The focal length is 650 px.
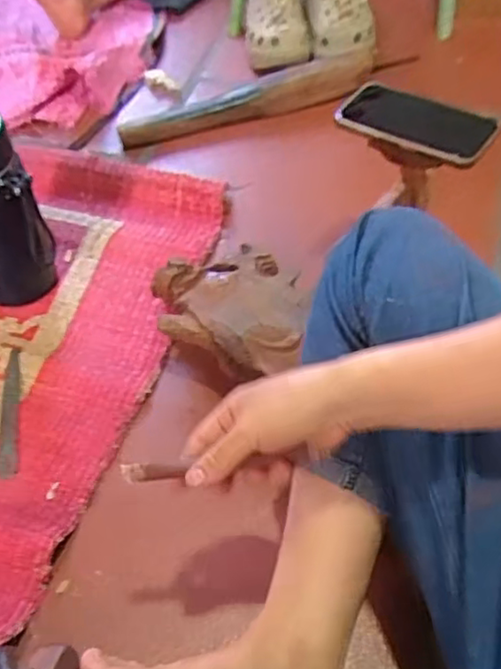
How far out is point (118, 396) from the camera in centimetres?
70.1

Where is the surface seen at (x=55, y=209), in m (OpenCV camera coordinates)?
(-0.272, -0.168, 0.917)

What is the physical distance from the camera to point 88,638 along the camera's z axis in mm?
524

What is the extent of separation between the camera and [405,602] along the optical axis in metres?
0.533

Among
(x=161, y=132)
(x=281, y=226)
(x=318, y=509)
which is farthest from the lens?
(x=161, y=132)

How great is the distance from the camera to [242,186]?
3.133 ft

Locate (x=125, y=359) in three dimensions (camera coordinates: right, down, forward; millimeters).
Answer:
(-146, 30, 745)

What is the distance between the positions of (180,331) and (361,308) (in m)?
0.248

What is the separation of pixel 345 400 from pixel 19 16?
1.103 m

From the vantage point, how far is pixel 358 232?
0.539 metres

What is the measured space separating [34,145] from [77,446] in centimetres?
51.8

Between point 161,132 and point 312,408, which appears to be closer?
point 312,408

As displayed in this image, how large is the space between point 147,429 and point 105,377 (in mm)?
87

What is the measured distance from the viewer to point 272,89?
1033 mm

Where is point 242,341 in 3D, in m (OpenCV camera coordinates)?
(-0.010, 0.010, 0.654)

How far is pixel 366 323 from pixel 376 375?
86 millimetres

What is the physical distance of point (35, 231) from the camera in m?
0.738

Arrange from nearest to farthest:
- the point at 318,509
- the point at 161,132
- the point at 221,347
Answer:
the point at 318,509, the point at 221,347, the point at 161,132

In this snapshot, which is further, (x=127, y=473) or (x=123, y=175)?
(x=123, y=175)

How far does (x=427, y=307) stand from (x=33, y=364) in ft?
1.492

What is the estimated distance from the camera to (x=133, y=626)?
0.536 metres

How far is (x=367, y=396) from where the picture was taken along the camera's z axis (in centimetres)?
40.8

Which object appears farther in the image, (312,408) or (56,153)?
(56,153)
